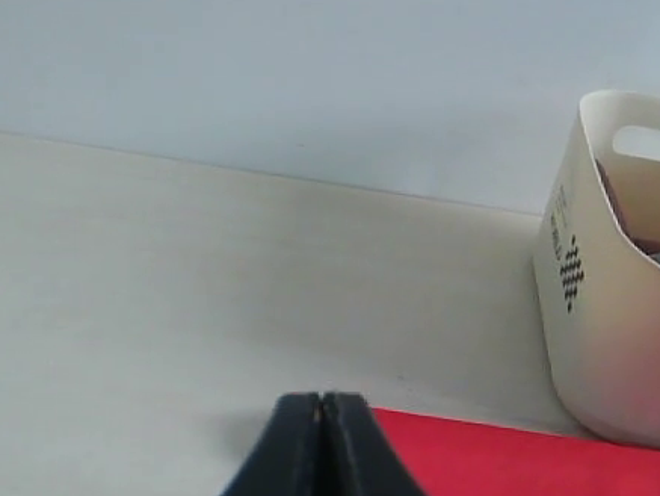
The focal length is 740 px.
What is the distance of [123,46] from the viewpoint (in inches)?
23.91

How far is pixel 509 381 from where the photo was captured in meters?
0.515

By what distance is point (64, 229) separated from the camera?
0.570m

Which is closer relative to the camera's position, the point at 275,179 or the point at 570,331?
the point at 570,331

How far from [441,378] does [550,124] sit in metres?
0.254

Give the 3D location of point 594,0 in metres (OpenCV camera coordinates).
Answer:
(0.199, -0.186, 0.567)

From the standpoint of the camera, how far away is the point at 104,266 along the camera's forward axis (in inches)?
21.40

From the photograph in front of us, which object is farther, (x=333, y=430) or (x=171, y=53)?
(x=171, y=53)

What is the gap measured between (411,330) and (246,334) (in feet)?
0.393

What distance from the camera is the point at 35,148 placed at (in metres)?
0.648

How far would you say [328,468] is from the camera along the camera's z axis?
0.312 feet

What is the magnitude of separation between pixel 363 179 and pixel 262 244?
0.131m

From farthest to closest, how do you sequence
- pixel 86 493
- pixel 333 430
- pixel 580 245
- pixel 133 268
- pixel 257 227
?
pixel 257 227 → pixel 133 268 → pixel 580 245 → pixel 86 493 → pixel 333 430

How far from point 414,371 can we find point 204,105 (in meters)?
0.294

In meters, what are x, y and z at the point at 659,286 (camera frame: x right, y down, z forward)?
(0.176, 0.021, 0.402)

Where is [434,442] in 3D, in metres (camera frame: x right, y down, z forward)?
(0.061, 0.114, 0.440)

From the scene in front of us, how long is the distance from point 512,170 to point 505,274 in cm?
10.5

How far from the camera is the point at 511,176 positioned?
66.4cm

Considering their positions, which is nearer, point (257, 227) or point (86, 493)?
point (86, 493)

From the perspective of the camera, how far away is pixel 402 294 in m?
0.570

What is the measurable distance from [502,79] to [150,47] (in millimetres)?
288

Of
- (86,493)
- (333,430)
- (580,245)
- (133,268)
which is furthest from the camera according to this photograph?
(133,268)

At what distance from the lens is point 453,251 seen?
0.622 metres
